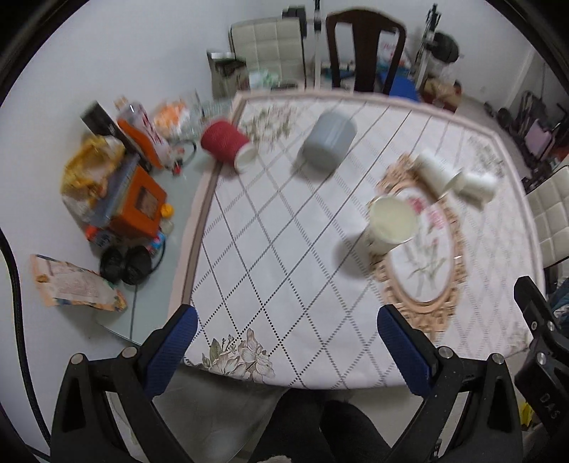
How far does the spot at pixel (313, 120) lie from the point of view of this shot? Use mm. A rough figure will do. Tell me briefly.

That's 474mm.

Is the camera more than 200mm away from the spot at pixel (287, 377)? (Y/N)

Y

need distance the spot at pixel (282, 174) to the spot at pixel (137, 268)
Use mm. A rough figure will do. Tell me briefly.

It's about 362mm.

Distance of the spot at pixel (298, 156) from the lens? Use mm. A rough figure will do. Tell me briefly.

Maybe 436mm.

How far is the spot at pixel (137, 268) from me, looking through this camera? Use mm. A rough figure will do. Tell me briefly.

I'd estimate 381mm.

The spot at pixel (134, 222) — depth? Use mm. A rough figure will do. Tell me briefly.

340mm from the camera.

